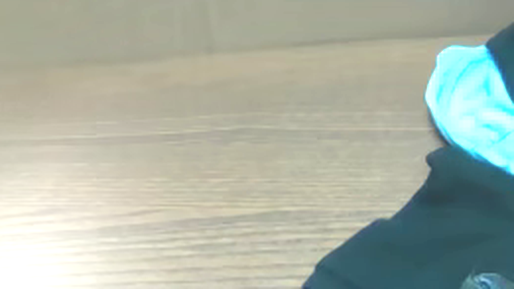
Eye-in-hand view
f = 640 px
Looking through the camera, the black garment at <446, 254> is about 36 centimetres away.
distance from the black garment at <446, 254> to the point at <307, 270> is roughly 7 centimetres
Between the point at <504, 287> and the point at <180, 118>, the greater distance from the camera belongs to the point at <180, 118>.
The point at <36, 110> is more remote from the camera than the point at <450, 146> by 14 centimetres.
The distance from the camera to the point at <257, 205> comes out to 43 centimetres.
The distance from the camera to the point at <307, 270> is 37 centimetres.
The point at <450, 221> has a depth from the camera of 38 centimetres.
